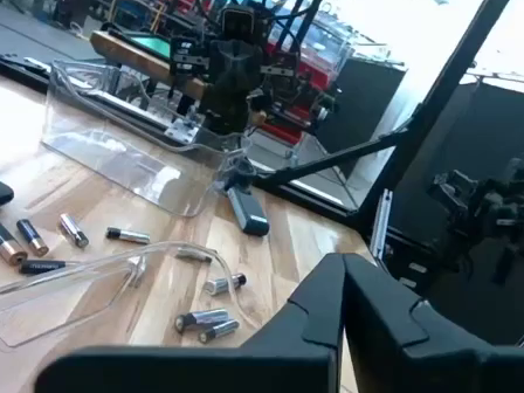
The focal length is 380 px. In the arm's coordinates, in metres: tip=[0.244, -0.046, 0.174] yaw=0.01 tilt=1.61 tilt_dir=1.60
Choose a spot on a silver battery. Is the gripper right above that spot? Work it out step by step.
Silver battery: pixel (68, 225)
Going straight down, the gripper lands: below the image
Gap right in the image ≈ -0.189 m
Gap up in the image ≈ 0.254 m
Image right, in the arm's axes = (cos(yaw), sin(yaw)) = (cos(0.01), sin(0.01)) = (1.000, 0.010)
Image up, in the arm's axes = (-sin(yaw), cos(yaw)) = (-0.010, 1.000)
Move = gap right · image right + gap up · image up = -0.189 · (1.000, 0.010) + 0.254 · (-0.010, 1.000) = (-0.192, 0.252) m
New position = tip + move = (0.244, -0.046) + (-0.192, 0.252) = (0.052, 0.206) m
Length of the move = √((-0.192)² + 0.252²) = 0.317 m
Lined up (within 0.02 m)? 0.317 ≥ 0.02, so no
